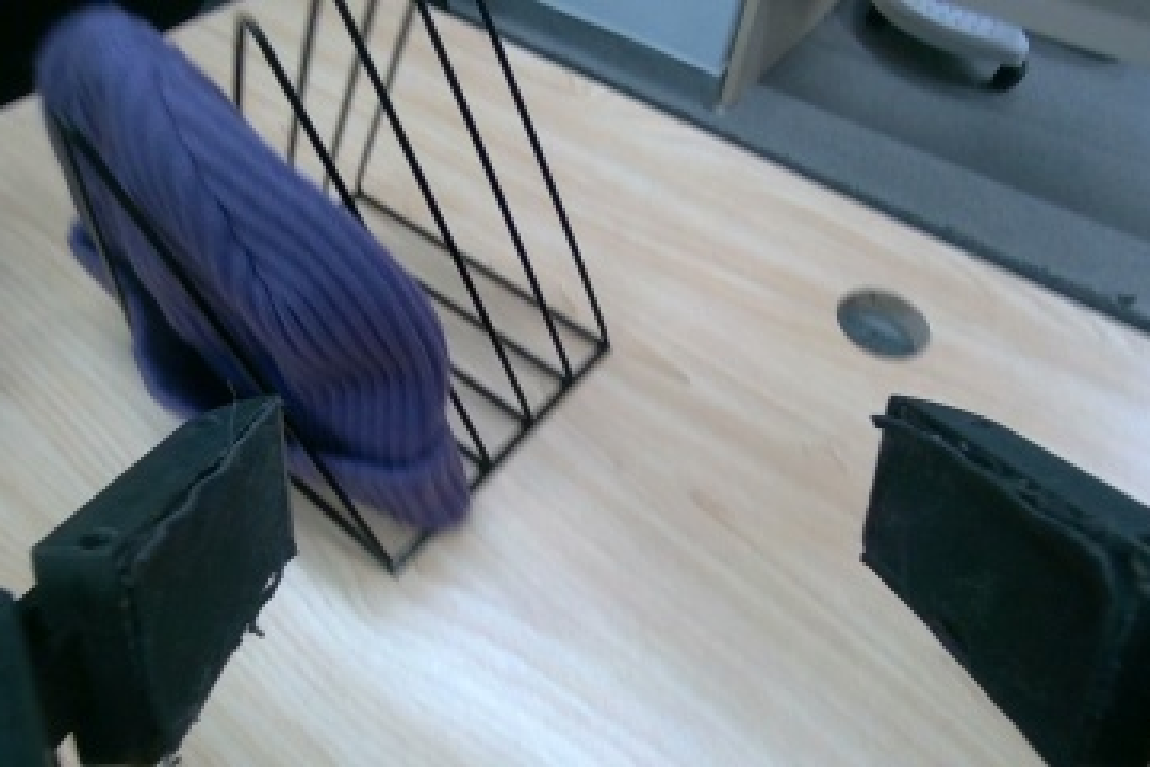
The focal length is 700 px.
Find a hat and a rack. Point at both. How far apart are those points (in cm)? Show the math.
Hat: at (276, 321), depth ≈ 20.6 cm
Rack: at (483, 241), depth ≈ 40.9 cm
Difference across the image ≈ 8.3 cm
Depth difference = 40.9 − 20.6 = 20.3 cm
Total distance = √(difference across the image² + depth difference²) = √(8.3² + 20.3²) = 21.9 cm
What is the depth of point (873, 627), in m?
0.284
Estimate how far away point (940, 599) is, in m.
0.082
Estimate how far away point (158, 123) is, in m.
0.180
